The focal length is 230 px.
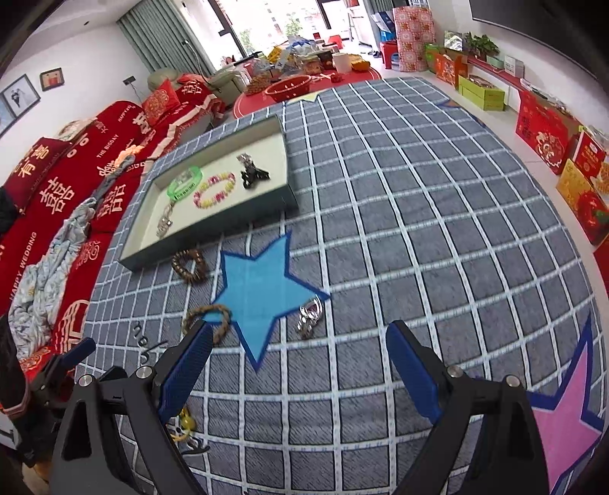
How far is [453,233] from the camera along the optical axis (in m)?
0.178

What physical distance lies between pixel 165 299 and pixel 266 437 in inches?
7.85

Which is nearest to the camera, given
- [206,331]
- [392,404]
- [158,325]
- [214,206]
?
[206,331]

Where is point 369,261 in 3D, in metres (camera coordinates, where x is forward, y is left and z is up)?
(0.195, -0.061, -0.001)

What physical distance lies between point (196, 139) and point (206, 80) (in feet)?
6.995

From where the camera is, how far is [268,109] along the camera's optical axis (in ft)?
1.506

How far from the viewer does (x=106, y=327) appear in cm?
28.1

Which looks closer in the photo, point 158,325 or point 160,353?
point 160,353

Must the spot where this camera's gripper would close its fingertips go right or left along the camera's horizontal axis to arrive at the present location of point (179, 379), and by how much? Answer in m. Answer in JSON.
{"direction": "left", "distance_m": 0.046}

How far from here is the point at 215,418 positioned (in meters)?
0.163

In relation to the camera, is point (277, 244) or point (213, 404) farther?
point (277, 244)

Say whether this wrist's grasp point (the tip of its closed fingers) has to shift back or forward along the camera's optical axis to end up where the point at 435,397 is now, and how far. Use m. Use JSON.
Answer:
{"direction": "back", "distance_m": 0.071}

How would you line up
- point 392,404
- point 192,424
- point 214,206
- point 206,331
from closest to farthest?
point 206,331
point 392,404
point 192,424
point 214,206

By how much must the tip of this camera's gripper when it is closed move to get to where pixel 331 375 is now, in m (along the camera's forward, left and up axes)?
(0.029, -0.023, -0.049)

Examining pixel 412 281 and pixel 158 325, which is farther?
pixel 158 325

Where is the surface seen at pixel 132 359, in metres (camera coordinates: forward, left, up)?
(0.226, 0.214, -0.128)

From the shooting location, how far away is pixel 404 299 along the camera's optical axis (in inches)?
6.63

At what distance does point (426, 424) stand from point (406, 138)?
1.047ft

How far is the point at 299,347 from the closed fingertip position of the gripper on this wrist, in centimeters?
5.8

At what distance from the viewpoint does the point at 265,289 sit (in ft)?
0.706

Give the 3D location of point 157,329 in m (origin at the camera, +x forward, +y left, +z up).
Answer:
(0.236, 0.168, -0.083)

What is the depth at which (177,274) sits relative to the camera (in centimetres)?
26.9

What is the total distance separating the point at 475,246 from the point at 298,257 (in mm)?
167

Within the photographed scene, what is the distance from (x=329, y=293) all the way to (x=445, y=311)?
97 millimetres

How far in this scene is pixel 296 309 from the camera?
0.640ft

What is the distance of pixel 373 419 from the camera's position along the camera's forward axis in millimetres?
130

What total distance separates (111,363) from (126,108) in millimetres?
2467
